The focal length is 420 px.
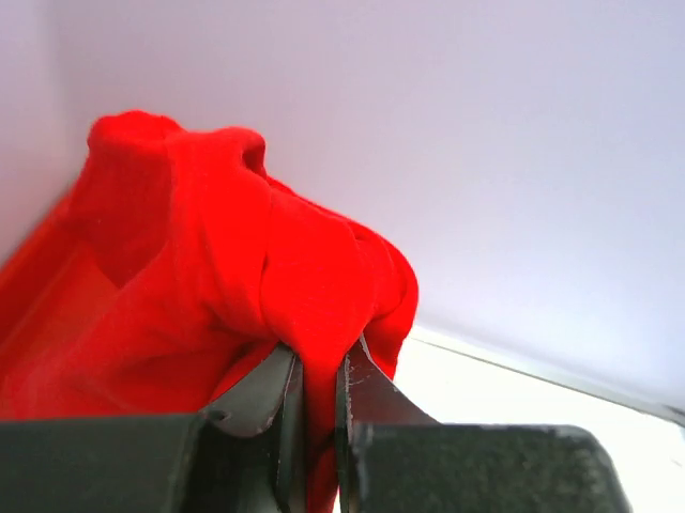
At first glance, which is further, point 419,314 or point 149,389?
point 419,314

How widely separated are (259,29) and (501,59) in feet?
0.696

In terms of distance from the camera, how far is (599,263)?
1.733 feet

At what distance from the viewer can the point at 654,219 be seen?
0.459 m

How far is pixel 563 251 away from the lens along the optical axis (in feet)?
1.715

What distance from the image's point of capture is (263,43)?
0.375 m

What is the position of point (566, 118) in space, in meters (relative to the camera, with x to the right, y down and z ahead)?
(0.202, -0.132, 0.384)

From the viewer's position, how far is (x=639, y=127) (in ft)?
1.249

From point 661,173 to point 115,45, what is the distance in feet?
1.826

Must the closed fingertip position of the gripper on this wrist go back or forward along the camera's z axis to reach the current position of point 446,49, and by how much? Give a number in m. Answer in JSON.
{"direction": "forward", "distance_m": 0.206}

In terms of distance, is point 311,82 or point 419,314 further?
point 419,314

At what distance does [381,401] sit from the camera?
0.269 ft

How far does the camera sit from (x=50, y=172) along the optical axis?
493mm

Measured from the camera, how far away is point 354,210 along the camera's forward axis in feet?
1.724

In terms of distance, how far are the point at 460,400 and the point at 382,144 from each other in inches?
17.18

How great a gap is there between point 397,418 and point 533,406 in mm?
741

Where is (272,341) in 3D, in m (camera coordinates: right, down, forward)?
(-0.022, 0.023, 0.118)

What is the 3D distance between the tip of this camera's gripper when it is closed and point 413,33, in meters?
0.300

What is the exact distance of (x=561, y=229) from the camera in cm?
49.3

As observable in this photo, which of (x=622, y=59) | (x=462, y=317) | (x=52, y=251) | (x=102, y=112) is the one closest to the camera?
(x=622, y=59)

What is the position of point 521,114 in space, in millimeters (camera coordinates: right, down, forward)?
(162, -136, 389)

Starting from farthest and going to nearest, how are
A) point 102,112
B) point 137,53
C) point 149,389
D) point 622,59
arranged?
1. point 102,112
2. point 137,53
3. point 622,59
4. point 149,389

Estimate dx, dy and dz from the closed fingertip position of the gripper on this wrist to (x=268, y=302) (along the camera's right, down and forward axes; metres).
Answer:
(-0.016, -0.011, -0.021)

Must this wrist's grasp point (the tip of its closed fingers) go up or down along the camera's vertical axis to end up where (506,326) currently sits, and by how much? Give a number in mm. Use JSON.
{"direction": "down", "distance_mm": 85}

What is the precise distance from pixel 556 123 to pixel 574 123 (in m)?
0.016

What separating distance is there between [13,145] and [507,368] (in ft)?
2.482

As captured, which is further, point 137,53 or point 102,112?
point 102,112
